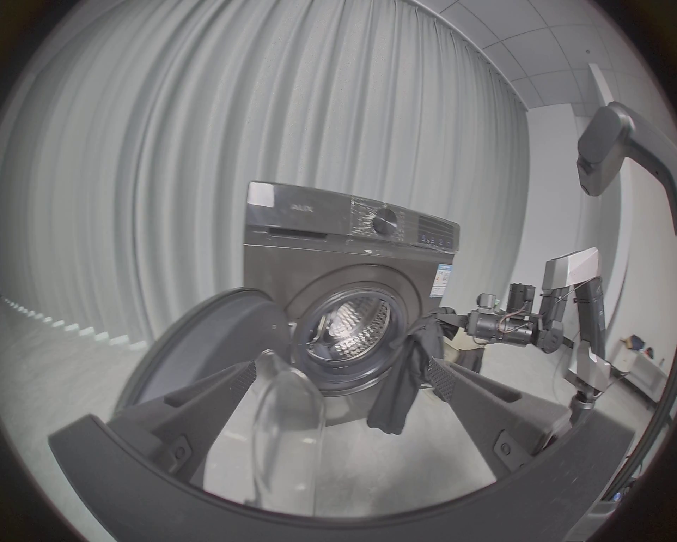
<question>How far does the open door located at [212, 331] lie from the point of view of this shot?</question>
<answer>About 4.9 in</answer>
<question>Let me know the depth of pixel [351, 164].</question>
<answer>About 32.9 in</answer>
<question>Which is farther out, pixel [475, 286] or pixel [425, 168]?</question>
<answer>Pixel [475, 286]</answer>
<question>Farther one, pixel [442, 188] or pixel [344, 205]?</question>
<answer>Pixel [442, 188]</answer>
<question>How far from pixel [497, 291] is the open door located at [212, 331]?</question>
<answer>About 101.2 in</answer>
<question>Of pixel [497, 291] and pixel [455, 142], which lies nearer to the camera?</question>
<answer>Pixel [455, 142]</answer>
<question>How far do you reckon pixel [425, 168] is from pixel [344, 205]?</question>
<answer>About 38.6 in</answer>
